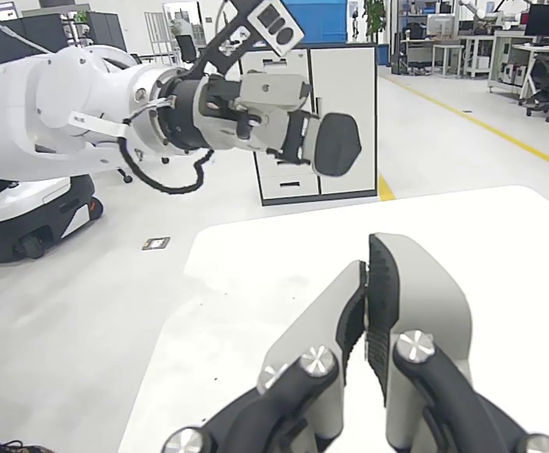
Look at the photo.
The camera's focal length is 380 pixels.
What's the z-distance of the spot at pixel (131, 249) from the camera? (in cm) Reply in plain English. The spot at pixel (131, 249) appears at a camera distance of 220.6 centimetres.
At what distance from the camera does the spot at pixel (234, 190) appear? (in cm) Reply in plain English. The spot at pixel (234, 190) lies at roughly 277.0 centimetres from the camera.
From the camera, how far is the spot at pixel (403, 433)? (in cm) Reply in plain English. The spot at pixel (403, 433) sits 8.2 centimetres from the camera.
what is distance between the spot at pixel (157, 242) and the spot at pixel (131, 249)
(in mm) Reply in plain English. The direct distance between the spot at pixel (157, 242) and the spot at pixel (131, 249) works out to 144 millimetres.
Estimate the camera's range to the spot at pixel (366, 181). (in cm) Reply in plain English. From the viewpoint of this photo, the spot at pixel (366, 181) is 223.6 centimetres away.
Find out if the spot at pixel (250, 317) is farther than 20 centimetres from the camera Yes
